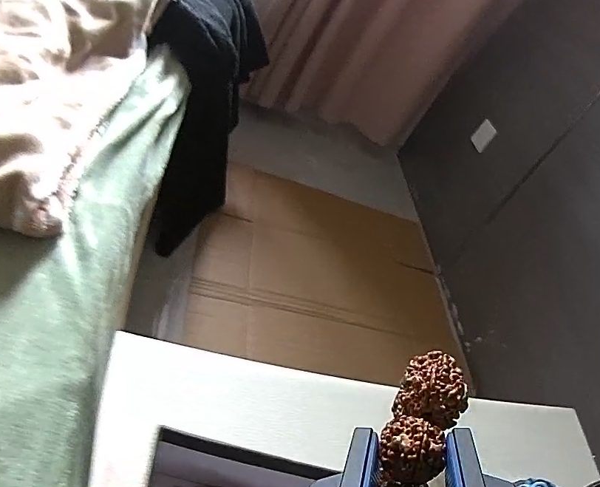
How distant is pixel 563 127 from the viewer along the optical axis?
0.967 m

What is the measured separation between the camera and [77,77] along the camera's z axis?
434mm

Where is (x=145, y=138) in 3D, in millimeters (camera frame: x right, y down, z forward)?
(-171, -117, 471)

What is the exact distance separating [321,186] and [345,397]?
1.107 metres

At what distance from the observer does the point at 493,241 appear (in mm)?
1096

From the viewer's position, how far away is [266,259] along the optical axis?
1.062 m

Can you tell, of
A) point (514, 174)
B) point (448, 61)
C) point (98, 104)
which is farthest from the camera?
point (448, 61)

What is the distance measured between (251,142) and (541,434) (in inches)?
48.35

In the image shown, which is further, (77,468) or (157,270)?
(157,270)

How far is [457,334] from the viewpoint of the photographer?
111.8cm

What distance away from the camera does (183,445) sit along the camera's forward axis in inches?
7.64

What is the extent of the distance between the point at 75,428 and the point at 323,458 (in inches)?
6.29

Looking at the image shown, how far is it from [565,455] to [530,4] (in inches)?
55.96

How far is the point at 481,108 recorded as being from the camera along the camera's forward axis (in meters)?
1.322

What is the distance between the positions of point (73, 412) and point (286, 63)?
1361mm

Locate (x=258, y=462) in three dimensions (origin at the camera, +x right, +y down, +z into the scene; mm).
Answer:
(-23, 102, 199)

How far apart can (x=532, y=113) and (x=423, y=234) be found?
1.717 ft

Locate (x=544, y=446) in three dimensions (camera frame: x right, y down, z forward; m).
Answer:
(0.218, 0.183, 0.339)

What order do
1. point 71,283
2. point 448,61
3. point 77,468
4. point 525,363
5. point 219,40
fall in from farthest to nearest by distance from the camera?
point 448,61
point 525,363
point 219,40
point 71,283
point 77,468

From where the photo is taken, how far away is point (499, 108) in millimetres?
1230

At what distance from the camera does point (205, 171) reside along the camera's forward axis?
92.1 cm

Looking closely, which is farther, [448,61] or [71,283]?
[448,61]

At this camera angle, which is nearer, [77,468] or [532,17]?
[77,468]
